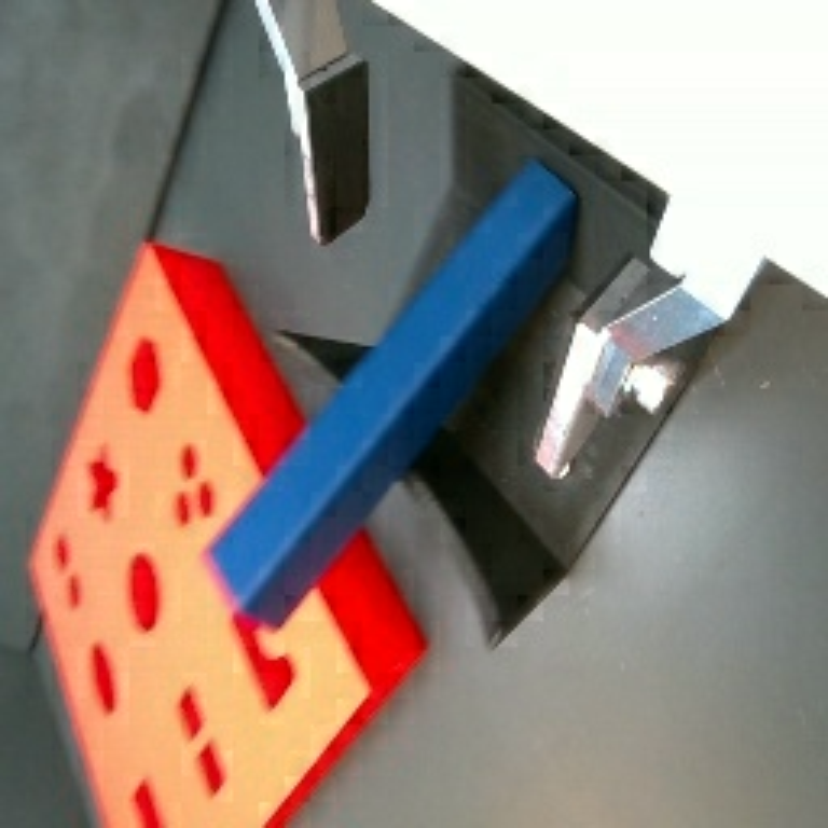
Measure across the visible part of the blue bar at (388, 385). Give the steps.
Physical size ≈ 3.3 cm
Edges: (360, 362), (438, 425)
Size in pixels = √((438 - 360)² + (425 - 362)²) = 100 px
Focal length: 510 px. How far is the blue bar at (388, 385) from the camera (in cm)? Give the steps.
Depth = focal length · physical size / size in pixels = 510 · 3.3 / 100 = 16.8 cm
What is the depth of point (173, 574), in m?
0.279
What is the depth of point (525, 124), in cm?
18.3
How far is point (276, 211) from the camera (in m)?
0.306
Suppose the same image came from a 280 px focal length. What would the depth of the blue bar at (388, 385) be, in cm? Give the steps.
Depth = focal length · physical size / size in pixels = 280 · 3.3 / 100 = 9.2 cm
